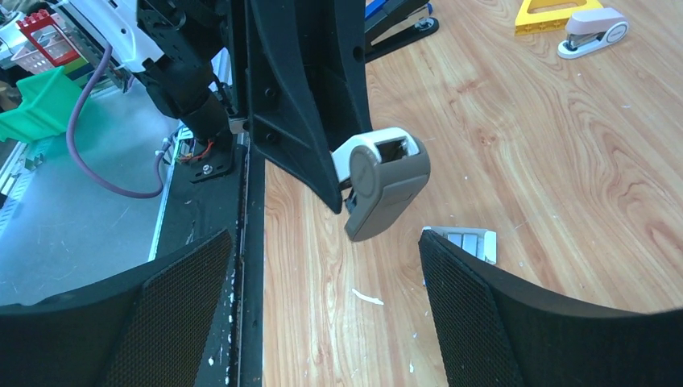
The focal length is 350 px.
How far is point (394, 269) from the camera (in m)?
0.336
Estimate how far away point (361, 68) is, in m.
0.195
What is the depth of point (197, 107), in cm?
48.1
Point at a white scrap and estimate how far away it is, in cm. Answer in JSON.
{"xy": [362, 296], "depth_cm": 33.1}
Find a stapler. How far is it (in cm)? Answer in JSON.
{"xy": [382, 167], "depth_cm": 13.9}
